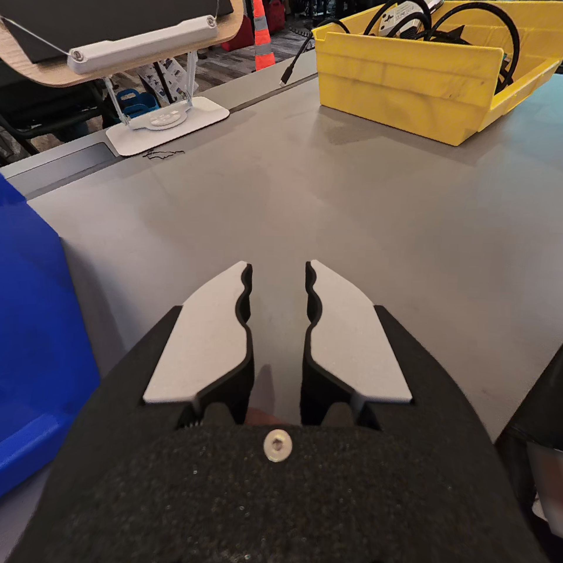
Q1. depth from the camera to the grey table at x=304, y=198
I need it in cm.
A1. 30.1

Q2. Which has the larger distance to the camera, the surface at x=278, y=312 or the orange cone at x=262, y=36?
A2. orange cone at x=262, y=36

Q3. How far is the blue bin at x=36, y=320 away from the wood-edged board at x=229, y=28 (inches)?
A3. 19.2

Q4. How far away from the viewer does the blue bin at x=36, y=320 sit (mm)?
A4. 158

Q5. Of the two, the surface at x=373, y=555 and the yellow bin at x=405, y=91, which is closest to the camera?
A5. surface at x=373, y=555

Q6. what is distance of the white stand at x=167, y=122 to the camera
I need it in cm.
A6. 46.2

